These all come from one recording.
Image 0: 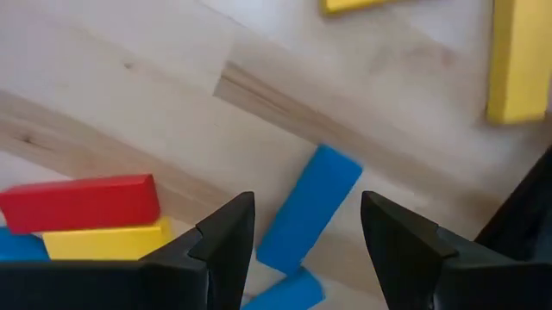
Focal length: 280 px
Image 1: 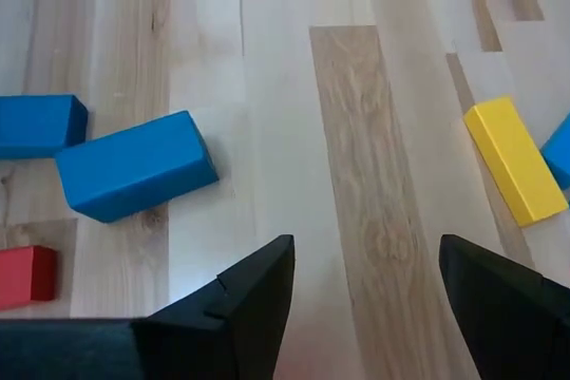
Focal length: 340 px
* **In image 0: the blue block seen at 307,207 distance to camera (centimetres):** 17.7
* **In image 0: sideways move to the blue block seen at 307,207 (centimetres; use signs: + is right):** 0.7
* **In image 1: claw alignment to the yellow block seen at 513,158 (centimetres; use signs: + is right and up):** (9.0, 0.8)
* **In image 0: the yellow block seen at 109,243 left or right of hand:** left
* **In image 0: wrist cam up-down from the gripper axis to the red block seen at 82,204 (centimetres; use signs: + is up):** -3.0
